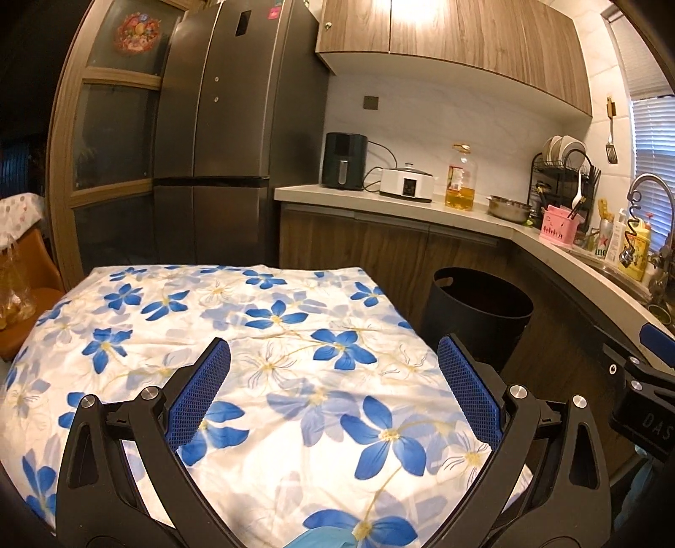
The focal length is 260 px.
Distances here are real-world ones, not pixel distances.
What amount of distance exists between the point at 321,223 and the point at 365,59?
0.920 meters

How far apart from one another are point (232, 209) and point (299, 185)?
0.413m

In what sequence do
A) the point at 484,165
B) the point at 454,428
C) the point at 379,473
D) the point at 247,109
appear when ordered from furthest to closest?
1. the point at 484,165
2. the point at 247,109
3. the point at 454,428
4. the point at 379,473

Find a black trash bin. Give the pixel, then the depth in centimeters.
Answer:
[481,312], 35.2 centimeters

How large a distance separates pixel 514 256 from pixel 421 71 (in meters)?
1.056

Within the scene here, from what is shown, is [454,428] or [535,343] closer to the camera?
[454,428]

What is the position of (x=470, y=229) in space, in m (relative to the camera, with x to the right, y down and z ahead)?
(0.513, -0.146, 0.870)

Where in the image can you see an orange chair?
[30, 270]

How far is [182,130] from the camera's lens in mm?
905

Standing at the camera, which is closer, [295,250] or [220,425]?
[220,425]

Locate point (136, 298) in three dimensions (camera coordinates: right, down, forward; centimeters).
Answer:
(-38.3, 5.7, 38.5)

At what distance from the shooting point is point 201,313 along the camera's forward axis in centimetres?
38.7

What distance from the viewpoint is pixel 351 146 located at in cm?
120.5

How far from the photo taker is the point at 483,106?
1112 mm

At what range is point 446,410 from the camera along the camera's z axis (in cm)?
25.8

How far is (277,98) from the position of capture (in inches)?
33.22

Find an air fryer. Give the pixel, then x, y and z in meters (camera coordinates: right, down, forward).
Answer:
(344, 160), at (0.049, -0.530, 1.188)

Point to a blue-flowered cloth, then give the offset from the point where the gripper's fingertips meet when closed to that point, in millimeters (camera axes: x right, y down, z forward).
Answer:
(253, 337), offset (-117, 66, 220)

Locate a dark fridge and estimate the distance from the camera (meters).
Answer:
(220, 139), 0.878 meters

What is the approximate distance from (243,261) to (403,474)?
3.276 ft

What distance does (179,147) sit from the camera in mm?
938

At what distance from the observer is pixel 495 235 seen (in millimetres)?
841
